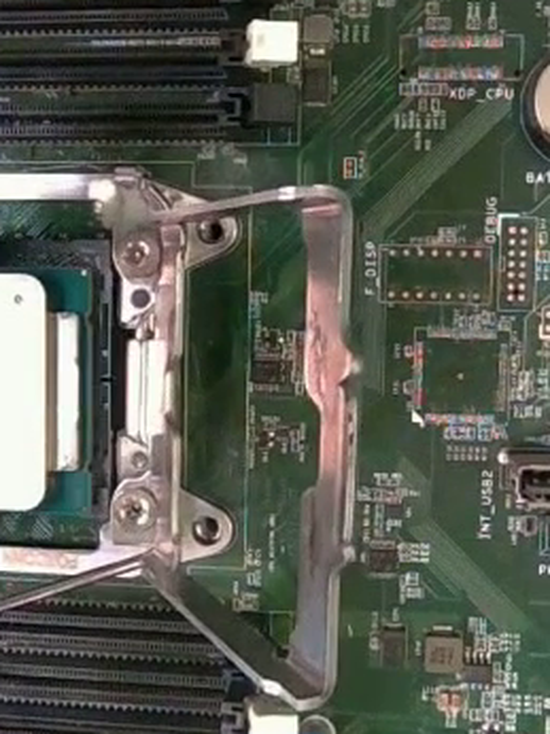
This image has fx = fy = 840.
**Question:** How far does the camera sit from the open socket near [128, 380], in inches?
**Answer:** 6.3 inches.

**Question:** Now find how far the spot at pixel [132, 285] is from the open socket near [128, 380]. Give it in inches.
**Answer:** 0.7 inches.

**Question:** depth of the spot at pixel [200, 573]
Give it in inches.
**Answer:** 6.4 inches.

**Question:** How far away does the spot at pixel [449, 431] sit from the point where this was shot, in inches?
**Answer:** 6.1 inches.

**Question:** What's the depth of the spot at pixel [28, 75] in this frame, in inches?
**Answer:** 6.1 inches.

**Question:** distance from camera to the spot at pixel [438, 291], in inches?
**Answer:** 6.0 inches.

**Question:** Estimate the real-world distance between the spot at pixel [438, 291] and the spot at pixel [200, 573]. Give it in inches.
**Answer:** 2.7 inches.

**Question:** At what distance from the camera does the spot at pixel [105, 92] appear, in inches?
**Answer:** 6.1 inches.

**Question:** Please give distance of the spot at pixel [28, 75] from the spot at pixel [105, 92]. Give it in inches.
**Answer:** 0.6 inches.

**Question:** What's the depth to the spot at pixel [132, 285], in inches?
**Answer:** 6.2 inches.

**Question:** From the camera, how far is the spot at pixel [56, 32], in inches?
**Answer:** 6.1 inches.

